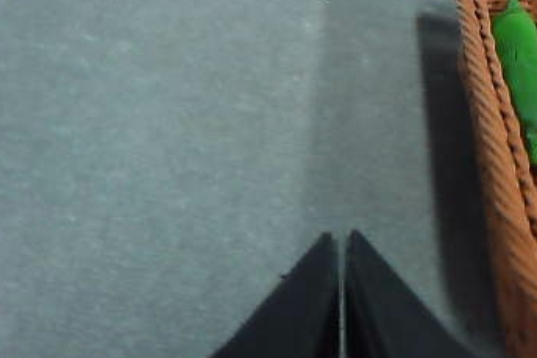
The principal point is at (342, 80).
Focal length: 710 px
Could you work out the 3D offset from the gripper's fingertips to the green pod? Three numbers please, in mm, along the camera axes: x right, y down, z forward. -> (94, -31, 247)
